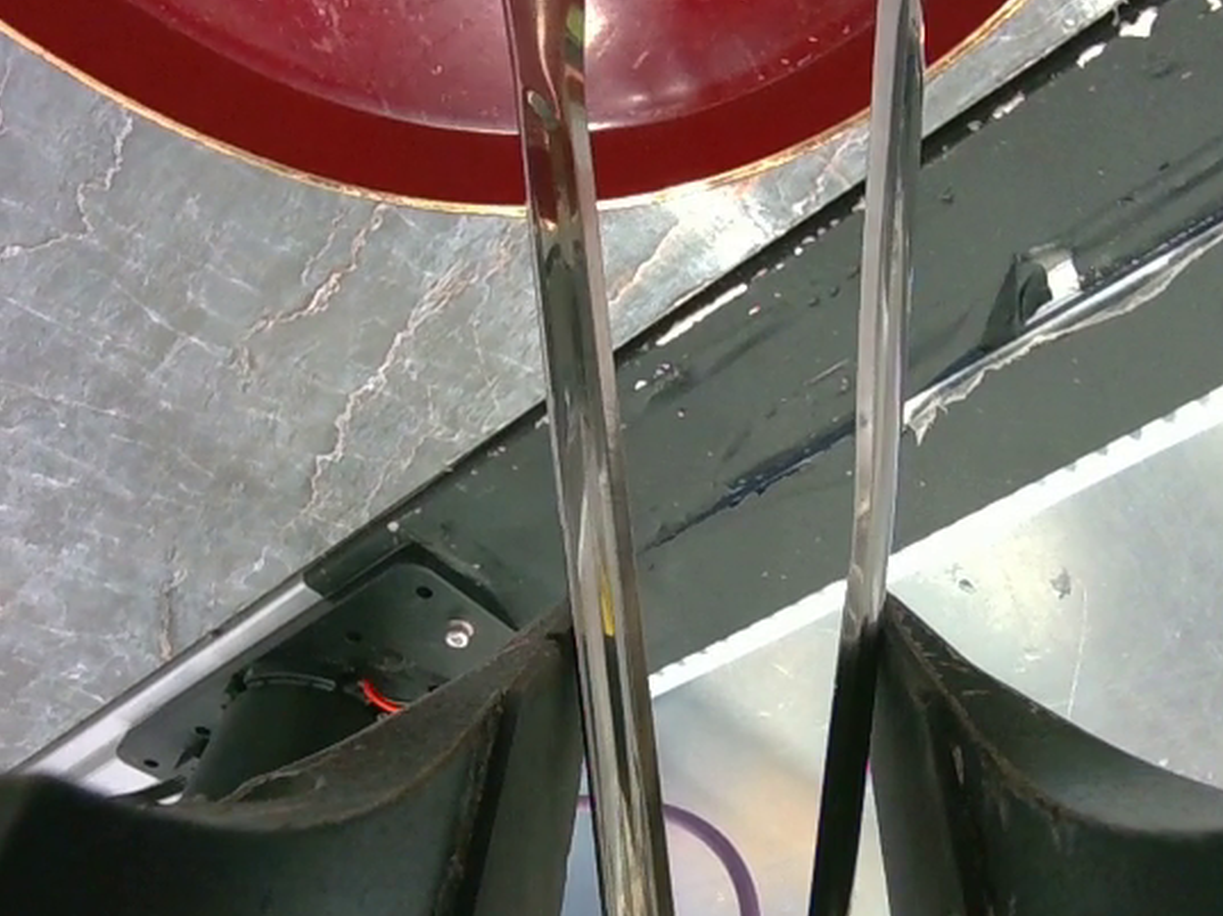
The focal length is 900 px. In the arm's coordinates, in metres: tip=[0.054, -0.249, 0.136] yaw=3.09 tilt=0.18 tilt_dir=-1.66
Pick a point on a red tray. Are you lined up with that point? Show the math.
Red tray: pixel (347, 64)
Where the gripper would land: (726, 273)
Gap right in the image ≈ -0.088 m
Gap up in the image ≈ 0.057 m
Image right, in the arm's axes = (cos(yaw), sin(yaw)) = (cos(3.09), sin(3.09)) = (-0.999, 0.052)
Image up, in the arm's axes = (-sin(yaw), cos(yaw)) = (-0.052, -0.999)
Move = gap right × image right + gap up × image up = -0.088 × (-0.999, 0.052) + 0.057 × (-0.052, -0.999) = (0.085, -0.062) m
Target = tip + move = (0.054, -0.249) + (0.085, -0.062) = (0.139, -0.311) m
Length of the move = √(0.085² + (-0.062)²) = 0.105 m
Lined up (within 0.02 m)? 0.105 ≥ 0.02, so no
